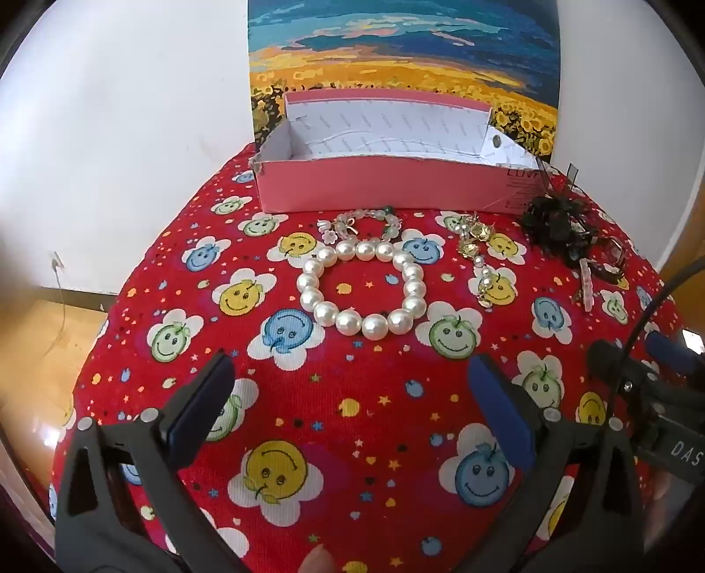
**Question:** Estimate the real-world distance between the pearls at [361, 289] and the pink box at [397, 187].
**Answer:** roughly 0.095 m

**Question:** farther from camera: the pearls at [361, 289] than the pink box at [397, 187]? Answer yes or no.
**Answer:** no

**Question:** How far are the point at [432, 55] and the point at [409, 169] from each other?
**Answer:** roughly 0.251 m

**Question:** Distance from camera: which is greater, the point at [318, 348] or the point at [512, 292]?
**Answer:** the point at [512, 292]

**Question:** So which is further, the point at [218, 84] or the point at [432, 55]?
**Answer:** the point at [218, 84]

